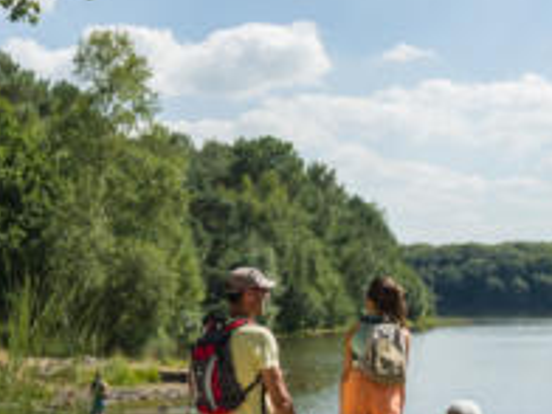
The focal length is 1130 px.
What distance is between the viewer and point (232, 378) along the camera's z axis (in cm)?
539

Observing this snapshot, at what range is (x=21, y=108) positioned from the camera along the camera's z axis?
225 feet

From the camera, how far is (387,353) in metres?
5.50

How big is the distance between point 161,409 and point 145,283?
12.0 meters

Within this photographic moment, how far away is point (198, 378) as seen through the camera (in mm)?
5459

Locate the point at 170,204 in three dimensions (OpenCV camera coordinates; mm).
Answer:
(-5075, -169, 53781)

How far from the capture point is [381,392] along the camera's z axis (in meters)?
5.54

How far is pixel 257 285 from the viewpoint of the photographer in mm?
5541

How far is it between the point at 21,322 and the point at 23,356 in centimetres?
19

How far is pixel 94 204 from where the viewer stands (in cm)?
5062

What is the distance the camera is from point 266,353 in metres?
5.38

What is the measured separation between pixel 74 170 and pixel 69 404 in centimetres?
4756

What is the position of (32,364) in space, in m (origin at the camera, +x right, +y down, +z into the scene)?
(-1.36, 0.87, 6.32)

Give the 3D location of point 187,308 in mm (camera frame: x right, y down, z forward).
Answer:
(-4137, 4605, 52405)

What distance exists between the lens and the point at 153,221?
53.6 meters
